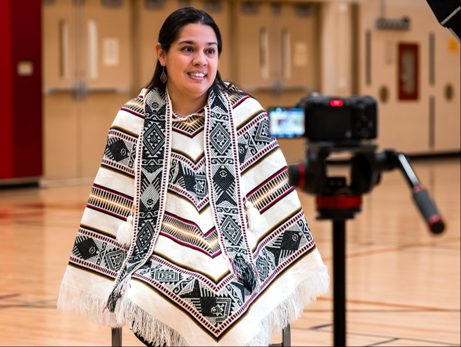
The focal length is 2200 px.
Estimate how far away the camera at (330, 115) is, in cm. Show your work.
Edges: (268, 115), (378, 120)
True size ≈ 23.3 cm
Size in pixels = √((378 - 268)² + (120 - 115)²) = 110 px
Depth = focal length × true size / size in pixels = 2200 × 23.3 / 110 = 466.0 cm
